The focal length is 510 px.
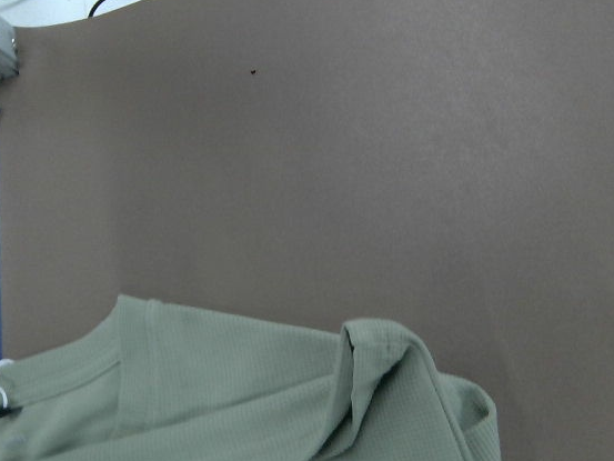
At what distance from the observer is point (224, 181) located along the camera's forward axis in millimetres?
298

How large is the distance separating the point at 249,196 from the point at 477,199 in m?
0.124

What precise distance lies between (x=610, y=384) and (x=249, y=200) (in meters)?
0.199

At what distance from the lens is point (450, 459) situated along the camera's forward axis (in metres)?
0.226

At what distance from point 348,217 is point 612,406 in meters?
0.150

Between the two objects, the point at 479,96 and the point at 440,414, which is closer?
the point at 440,414

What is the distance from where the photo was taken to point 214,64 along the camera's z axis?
1.046 ft

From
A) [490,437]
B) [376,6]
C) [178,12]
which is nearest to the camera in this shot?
[490,437]

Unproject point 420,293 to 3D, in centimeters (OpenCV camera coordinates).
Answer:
(5.7, 3.2, 25.7)

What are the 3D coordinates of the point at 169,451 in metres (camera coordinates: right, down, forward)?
(-0.071, 0.114, 0.264)

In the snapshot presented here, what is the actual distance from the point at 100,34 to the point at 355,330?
0.261m

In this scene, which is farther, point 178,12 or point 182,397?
point 178,12

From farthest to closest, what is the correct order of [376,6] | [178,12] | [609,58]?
[178,12] > [376,6] > [609,58]

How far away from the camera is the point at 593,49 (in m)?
0.267

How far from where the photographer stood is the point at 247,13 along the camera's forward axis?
12.70 inches

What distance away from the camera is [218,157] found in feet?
0.993

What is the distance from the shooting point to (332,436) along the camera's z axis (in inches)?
9.70

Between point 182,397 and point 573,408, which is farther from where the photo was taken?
point 182,397

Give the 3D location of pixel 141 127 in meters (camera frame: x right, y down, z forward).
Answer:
(-0.103, -0.064, 0.320)

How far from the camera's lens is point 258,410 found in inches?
10.17

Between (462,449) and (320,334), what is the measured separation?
83 millimetres

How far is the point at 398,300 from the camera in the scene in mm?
259
